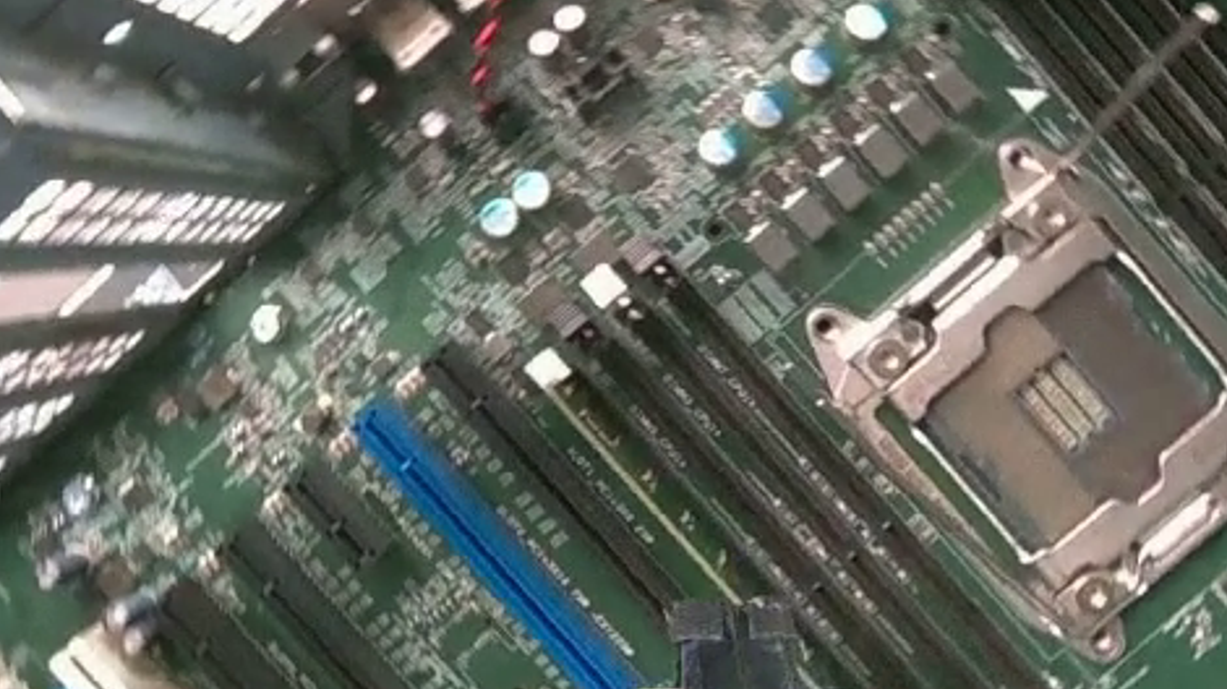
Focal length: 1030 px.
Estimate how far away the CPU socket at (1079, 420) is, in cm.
22.6
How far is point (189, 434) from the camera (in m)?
0.23
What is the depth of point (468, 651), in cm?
23.1
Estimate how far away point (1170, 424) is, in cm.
22.3
